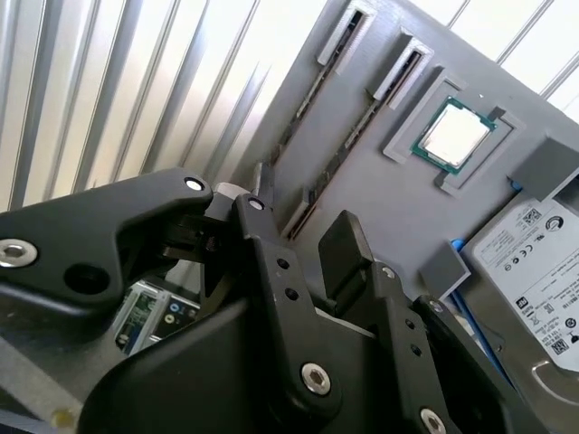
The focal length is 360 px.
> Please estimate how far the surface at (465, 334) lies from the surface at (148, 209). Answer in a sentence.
Measured point to point, the surface at (465, 334) and the surface at (148, 209) are 97mm apart.
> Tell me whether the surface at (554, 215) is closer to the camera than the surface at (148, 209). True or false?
False.
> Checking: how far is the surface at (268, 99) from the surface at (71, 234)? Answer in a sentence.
Measured point to point, the surface at (268, 99) and the surface at (71, 234) are 176mm apart.
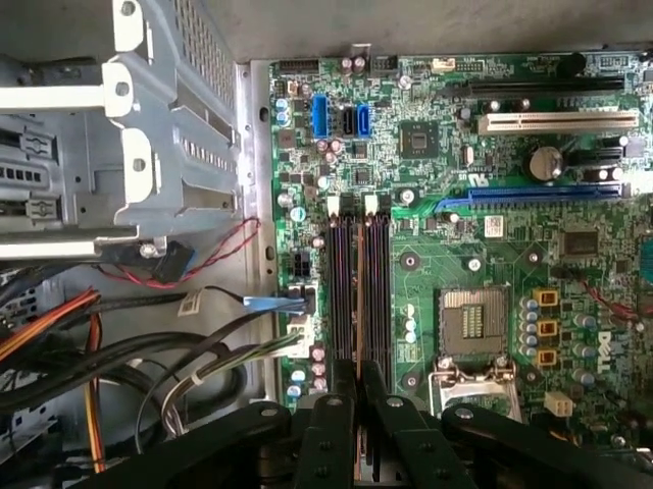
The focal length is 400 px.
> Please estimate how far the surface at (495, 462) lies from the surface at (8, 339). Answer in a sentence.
Measured point to point, the surface at (495, 462) and the surface at (8, 339) are 210mm apart.
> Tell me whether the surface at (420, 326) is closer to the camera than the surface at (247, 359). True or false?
False.
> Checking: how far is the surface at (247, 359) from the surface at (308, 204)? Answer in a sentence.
Measured point to point, the surface at (247, 359) and the surface at (308, 204) are 95mm apart.
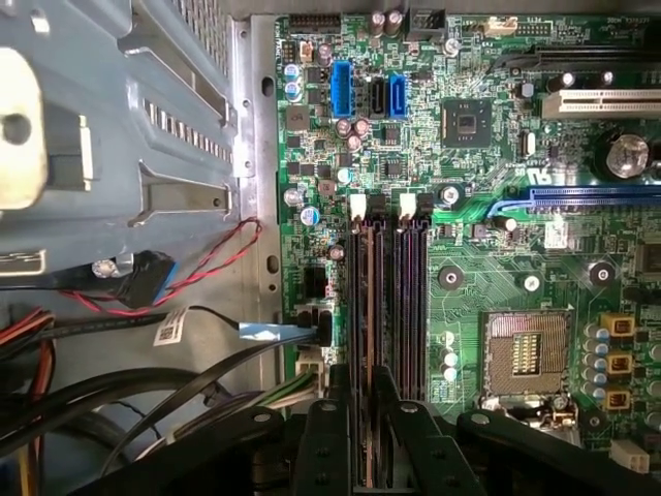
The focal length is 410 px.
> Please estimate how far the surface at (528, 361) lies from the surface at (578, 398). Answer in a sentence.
Measured point to point, the surface at (528, 361) and the surface at (578, 398) are 34mm apart.
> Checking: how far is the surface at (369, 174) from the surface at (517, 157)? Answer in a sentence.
Measured point to point, the surface at (369, 174) and the surface at (517, 157) are 70mm apart.
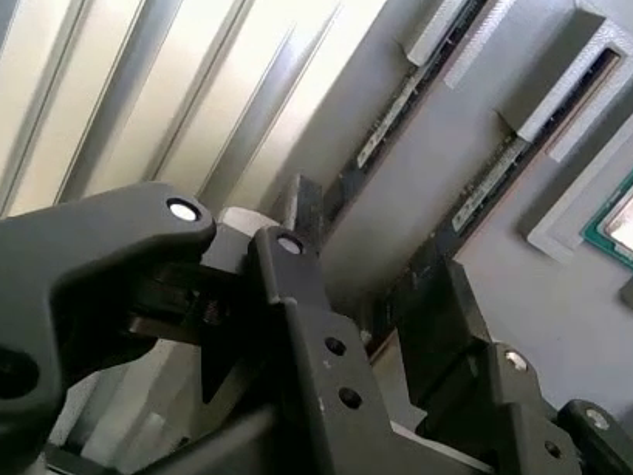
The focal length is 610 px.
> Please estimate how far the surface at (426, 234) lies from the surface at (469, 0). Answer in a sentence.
Measured point to point, the surface at (426, 234) and the surface at (469, 0) are 75mm apart.
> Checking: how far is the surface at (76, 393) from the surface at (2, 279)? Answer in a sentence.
Measured point to point, the surface at (76, 393) and the surface at (2, 279) are 191mm apart.
